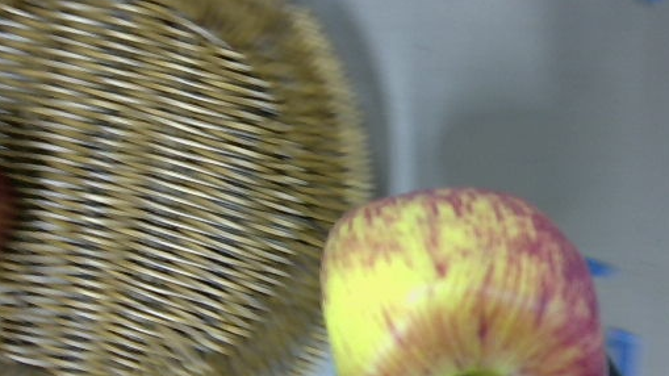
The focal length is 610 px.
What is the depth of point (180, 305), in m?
0.282
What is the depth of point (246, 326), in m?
0.282
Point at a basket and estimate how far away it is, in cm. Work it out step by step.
Position in the image: (179, 142)
Edge pixels: (13, 183), (369, 183)
Apparent size = 369 - 13 = 356 px
Real size: about 16.1 cm
Distance = focal length * real size / apparent size = 610 * 16.1 / 356 = 27.6 cm
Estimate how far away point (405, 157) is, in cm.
27.6
